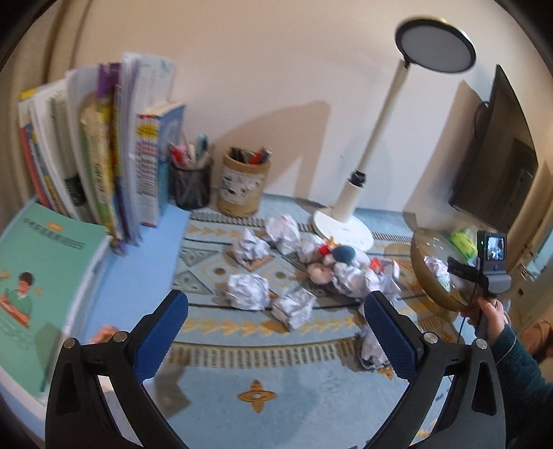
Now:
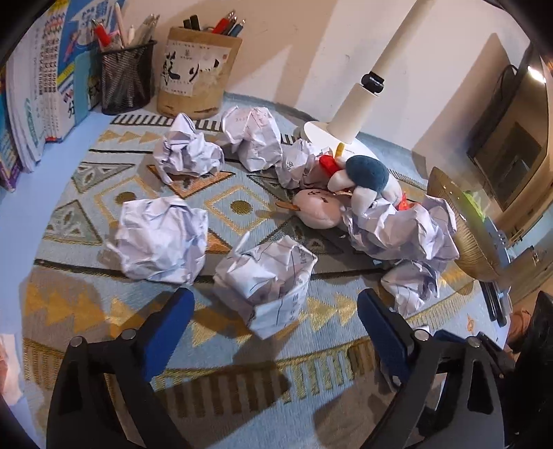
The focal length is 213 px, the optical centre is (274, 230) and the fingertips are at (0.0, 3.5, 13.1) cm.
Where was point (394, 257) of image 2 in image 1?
[359, 295]
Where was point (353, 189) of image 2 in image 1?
[334, 264]
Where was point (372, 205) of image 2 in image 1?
[345, 270]
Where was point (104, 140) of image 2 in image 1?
[191, 232]
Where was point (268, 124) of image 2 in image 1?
[291, 229]
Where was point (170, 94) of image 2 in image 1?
[228, 202]
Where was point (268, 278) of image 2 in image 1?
[295, 305]
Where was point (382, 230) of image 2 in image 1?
[349, 283]
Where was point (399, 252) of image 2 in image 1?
[360, 292]
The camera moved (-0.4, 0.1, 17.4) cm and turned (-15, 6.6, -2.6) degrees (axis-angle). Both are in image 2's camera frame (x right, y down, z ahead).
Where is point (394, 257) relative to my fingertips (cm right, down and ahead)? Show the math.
Match in image 1: (359, 295)
Lens distortion: noticeable, but triangulation still works here
With the camera's turn undone = (359, 295) rotated by (15, -6.6, 2.6) degrees = (327, 239)
Shift in x = 327 - 394 = -67 px
Pixels from centre = 327 - 274 = 53 px
Depth = (focal length * move right - pixels from centre * move ahead) / shift = (213 * (-0.4) - 53 * 17.4) / (-67) = (-85.2 - 922.2) / (-67) = -1007.4 / (-67) = 15.0 cm
Right of the camera ~ 9.6 cm
Down from the camera ~ 2.2 cm
From the fingertips = (right, down, depth) - fingertips = (9.6, 2.2, 15.0) - (0.0, 3.5, 13.1) = (9.6, -1.3, 1.9) cm
Between the fingers? no
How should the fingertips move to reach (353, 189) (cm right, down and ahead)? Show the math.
Match in image 1: (334, 264)
Lens distortion: small
With the camera's turn undone = (334, 264) rotated by (15, -6.6, 2.6) degrees = (307, 210)
Shift in x = 307 - 353 = -46 px
Pixels from centre = 307 - 274 = 33 px
Depth = (focal length * move right - pixels from centre * move ahead) / shift = (213 * (-0.4) - 33 * 17.4) / (-46) = (-85.2 - 574.2) / (-46) = -659.4 / (-46) = 14.3 cm
Right of the camera ~ 5.7 cm
Down from the camera ~ -2.9 cm
From the fingertips = (right, down, depth) - fingertips = (5.7, -2.9, 14.3) - (0.0, 3.5, 13.1) = (5.7, -6.4, 1.2) cm
Between the fingers? no
